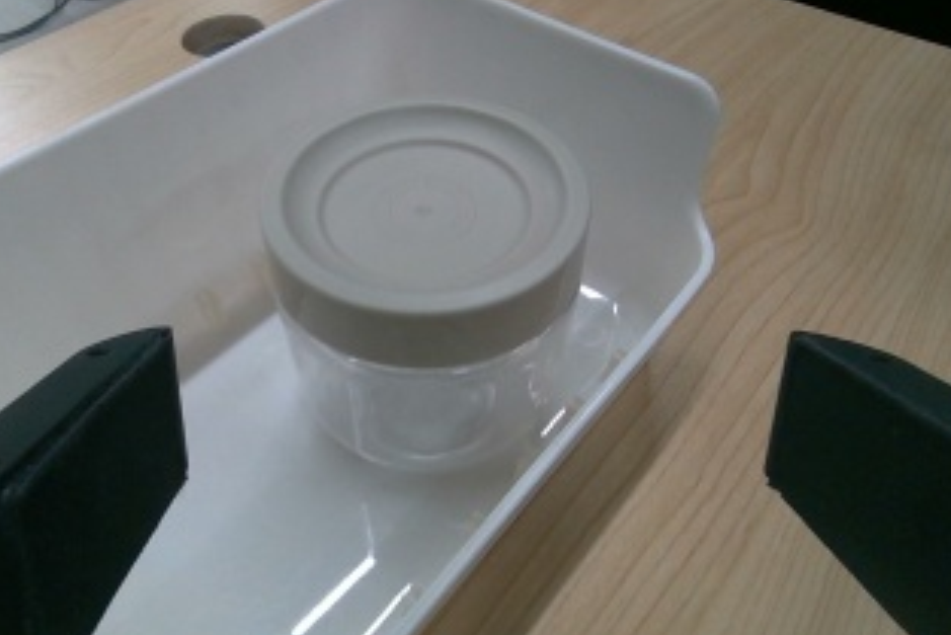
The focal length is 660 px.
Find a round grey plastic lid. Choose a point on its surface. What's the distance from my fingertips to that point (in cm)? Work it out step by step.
Where the fingertips would meet: at (475, 360), depth ≈ 11.4 cm
Round grey plastic lid: at (426, 205), depth ≈ 16.3 cm
Ahead = object depth - fingertip depth = 16.3 - 11.4 = 4.9 cm
Right of the fingertips ≈ -0.8 cm
Down from the fingertips ≈ -3.5 cm
Distance = √(ahead² + right² + down²) = √(4.9² + (-0.8)² + (-3.5)²) = 6.1 cm
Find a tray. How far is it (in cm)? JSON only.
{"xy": [314, 548], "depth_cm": 19.6}
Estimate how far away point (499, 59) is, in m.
0.222
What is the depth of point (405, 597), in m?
0.187
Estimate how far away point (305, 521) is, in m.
0.201
